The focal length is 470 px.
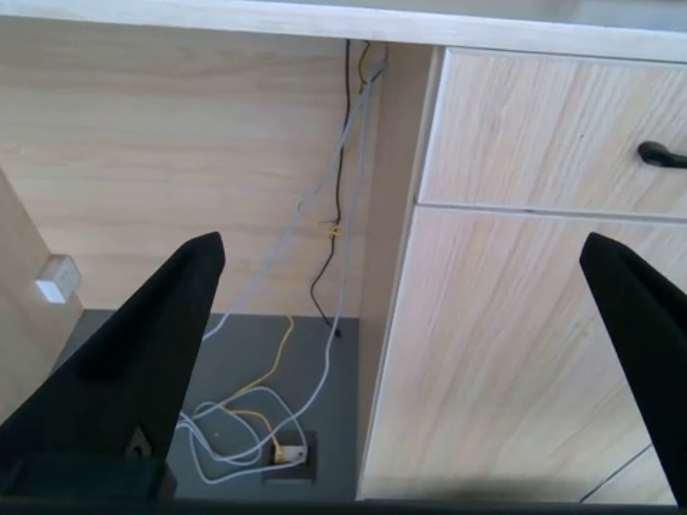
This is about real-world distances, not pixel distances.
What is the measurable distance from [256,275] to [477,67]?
0.918 meters

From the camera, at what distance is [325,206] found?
98.4cm

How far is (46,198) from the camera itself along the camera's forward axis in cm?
101.3

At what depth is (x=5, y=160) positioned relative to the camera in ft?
3.112

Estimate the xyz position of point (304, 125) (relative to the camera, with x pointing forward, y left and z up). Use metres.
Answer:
(0.859, 0.069, 0.235)

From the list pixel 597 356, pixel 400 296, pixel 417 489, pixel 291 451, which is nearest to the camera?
pixel 400 296

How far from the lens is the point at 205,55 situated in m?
0.787

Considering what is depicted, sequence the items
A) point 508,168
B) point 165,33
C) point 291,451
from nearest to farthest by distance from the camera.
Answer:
point 508,168
point 165,33
point 291,451

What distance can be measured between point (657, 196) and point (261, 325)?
99.7 centimetres

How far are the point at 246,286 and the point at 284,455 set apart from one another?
40.5 centimetres

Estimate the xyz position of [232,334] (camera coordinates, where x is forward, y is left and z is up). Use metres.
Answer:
(1.208, 0.278, -0.199)

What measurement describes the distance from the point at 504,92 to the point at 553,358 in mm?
376

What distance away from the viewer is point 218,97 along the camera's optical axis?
0.837m

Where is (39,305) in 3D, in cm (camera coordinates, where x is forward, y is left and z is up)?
(106.7, 66.3, -10.7)

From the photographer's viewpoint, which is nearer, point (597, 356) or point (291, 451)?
point (597, 356)

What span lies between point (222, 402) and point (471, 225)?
0.875m

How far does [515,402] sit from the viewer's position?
2.055 ft

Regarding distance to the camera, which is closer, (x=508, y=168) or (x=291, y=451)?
(x=508, y=168)

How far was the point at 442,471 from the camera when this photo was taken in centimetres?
79.0

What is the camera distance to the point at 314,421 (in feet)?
3.529

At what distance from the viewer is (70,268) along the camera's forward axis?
112.6cm

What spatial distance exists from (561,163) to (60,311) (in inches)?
45.88

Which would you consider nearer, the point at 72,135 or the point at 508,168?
the point at 508,168
